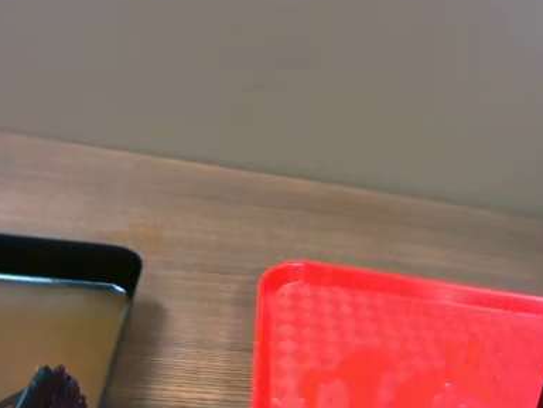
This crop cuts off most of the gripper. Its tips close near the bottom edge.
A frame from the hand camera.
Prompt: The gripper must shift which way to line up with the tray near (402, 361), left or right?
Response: Right.

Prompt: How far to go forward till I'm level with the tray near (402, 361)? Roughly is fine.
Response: 8in.

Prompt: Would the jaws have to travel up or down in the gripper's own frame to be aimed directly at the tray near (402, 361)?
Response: Down.

